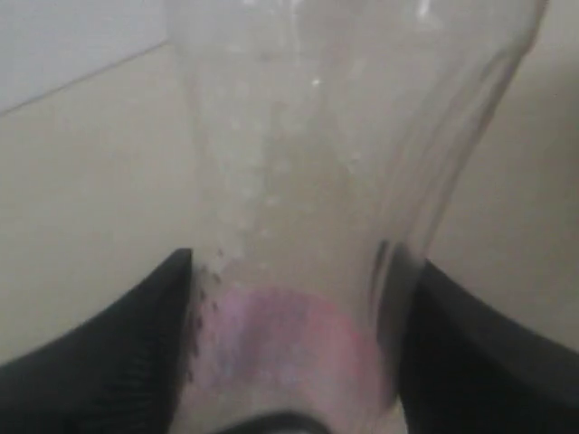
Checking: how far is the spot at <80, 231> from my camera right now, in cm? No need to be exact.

45 cm

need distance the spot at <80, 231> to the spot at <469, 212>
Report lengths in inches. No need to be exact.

14 in

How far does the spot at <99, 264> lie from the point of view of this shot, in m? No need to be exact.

0.43 m

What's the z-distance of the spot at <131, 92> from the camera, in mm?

476 mm

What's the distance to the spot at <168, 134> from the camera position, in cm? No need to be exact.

45 cm

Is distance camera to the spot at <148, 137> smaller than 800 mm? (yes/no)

yes

